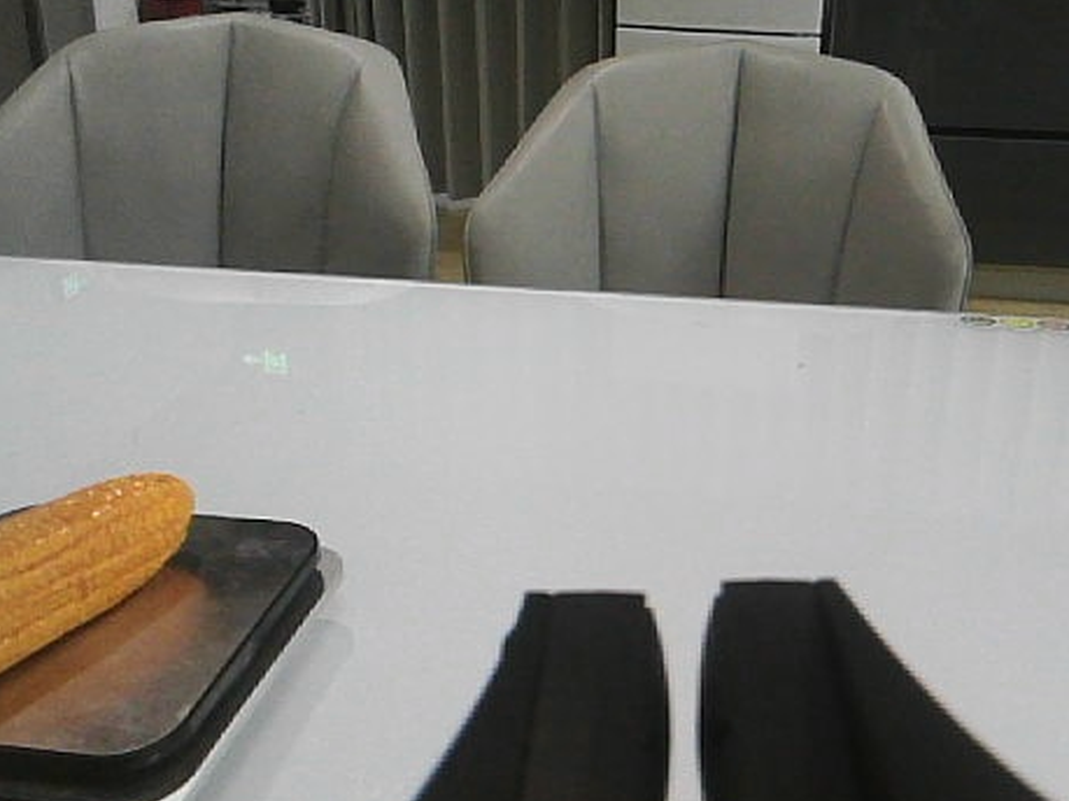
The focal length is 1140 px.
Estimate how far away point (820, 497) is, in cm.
59.2
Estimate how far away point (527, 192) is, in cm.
111.1
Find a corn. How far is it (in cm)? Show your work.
Pixel: (24, 580)
Opposite edges: (8, 518), (71, 630)
Size in pixels = sqrt((71 - 8)**2 + (630 - 518)**2) = 129 px
True size ~ 4.3 cm
Depth = focal length * true size / size in pixels = 1140 * 4.3 / 129 = 38.0 cm
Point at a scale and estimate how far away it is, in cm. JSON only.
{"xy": [61, 767], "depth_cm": 34.5}
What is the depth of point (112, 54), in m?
1.175
